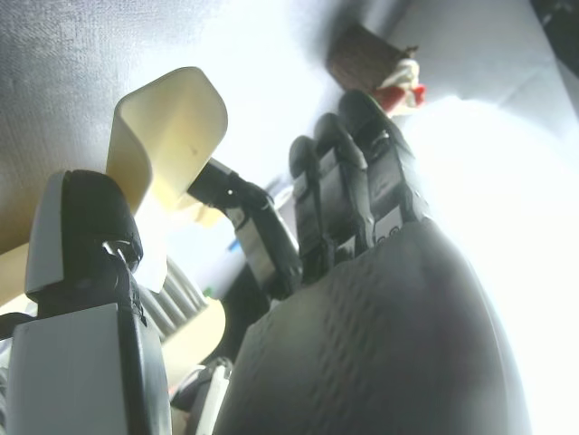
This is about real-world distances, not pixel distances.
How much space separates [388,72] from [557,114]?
0.15 metres

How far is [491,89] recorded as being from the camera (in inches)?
10.49

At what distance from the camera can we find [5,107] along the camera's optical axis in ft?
0.31

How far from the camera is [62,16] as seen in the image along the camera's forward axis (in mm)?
89

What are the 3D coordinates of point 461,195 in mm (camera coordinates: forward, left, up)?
(348, -178, 42)

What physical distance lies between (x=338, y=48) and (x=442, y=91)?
125 millimetres

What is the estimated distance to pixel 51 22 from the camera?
0.09 metres

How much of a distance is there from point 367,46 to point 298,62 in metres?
0.06

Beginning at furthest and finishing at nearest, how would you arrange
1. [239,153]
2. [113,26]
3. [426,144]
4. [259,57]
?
[426,144]
[239,153]
[259,57]
[113,26]

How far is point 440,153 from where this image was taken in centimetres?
33.3

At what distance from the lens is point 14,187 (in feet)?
0.38

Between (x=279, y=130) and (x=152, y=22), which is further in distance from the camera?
(x=279, y=130)

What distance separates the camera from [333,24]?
0.21 metres

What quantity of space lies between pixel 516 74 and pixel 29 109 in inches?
12.78

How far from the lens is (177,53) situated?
0.435 feet

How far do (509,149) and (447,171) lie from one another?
67 millimetres

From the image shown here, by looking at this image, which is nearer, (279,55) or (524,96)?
(279,55)

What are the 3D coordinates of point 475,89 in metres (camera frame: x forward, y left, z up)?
(0.275, -0.154, 0.132)

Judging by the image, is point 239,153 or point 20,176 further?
point 239,153

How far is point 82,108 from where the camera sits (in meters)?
0.12

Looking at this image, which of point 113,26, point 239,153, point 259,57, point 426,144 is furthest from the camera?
point 426,144

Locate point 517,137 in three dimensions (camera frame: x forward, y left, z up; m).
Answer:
(0.274, -0.192, 0.087)

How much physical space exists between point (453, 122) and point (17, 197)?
339mm
